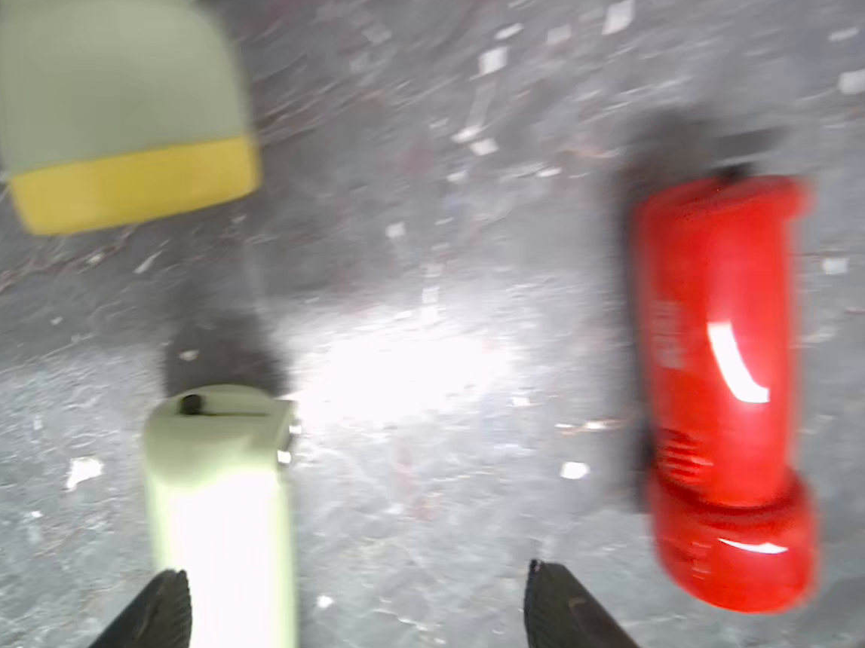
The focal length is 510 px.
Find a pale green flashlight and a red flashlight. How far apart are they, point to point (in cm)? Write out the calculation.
Pale green flashlight: at (219, 548), depth ≈ 12.8 cm
Red flashlight: at (721, 392), depth ≈ 13.8 cm
Gap across the image ≈ 13.8 cm
Depth gap = 13.8 − 12.8 = 1.0 cm
Straight-line distance = √(gap across the image² + depth gap²) = √(13.8² + 1.0²) = 13.8 cm
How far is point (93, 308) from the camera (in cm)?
13.4
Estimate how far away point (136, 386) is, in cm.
14.2
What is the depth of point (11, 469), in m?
0.14
